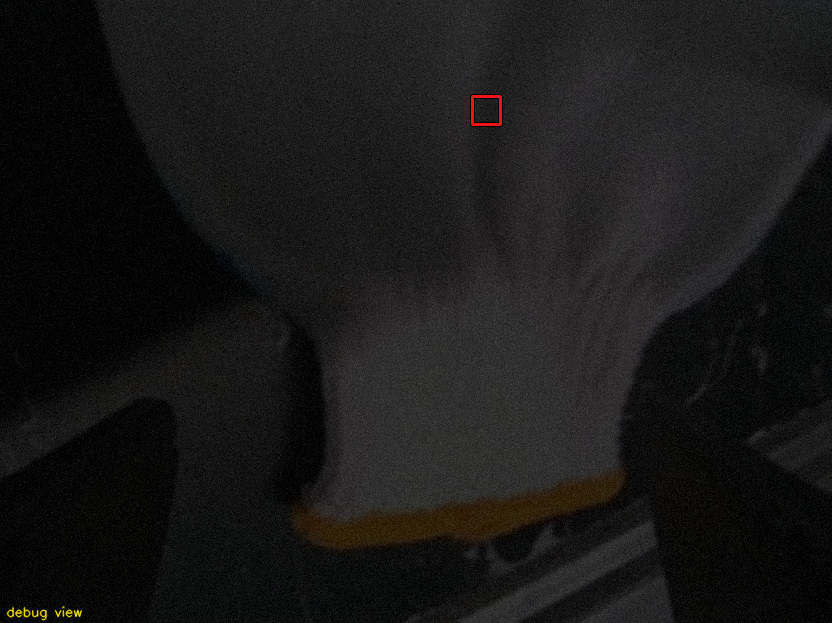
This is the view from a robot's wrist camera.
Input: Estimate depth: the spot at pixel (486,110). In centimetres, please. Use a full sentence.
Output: The scene depth at the spot at pixel (486,110) is 17.1 cm.
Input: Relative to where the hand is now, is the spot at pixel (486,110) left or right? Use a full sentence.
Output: Aligning the TCP with the spot at pixel (486,110) requires a shift to the right.
